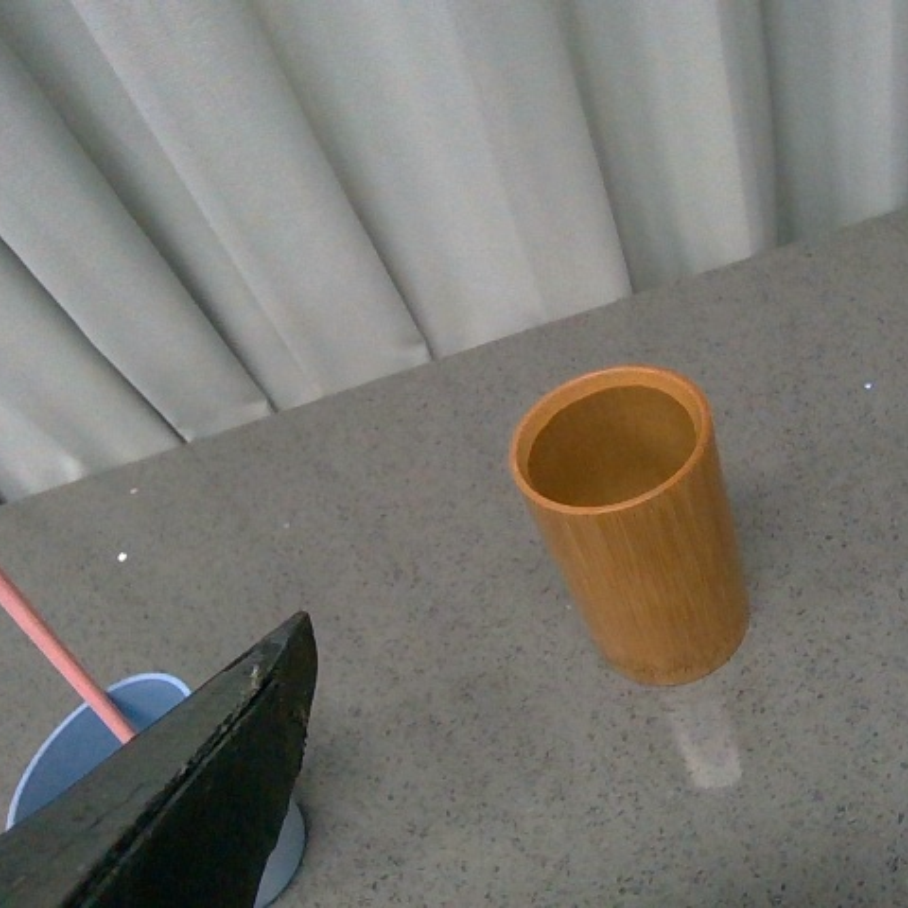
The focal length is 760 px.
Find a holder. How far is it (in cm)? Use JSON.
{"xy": [632, 530], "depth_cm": 28.3}
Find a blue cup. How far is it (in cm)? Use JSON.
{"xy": [69, 761], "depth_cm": 30.2}
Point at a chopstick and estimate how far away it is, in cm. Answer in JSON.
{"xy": [23, 613], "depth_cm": 29.2}
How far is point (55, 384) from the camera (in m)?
0.581
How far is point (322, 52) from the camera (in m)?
0.469
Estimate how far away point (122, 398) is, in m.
0.606
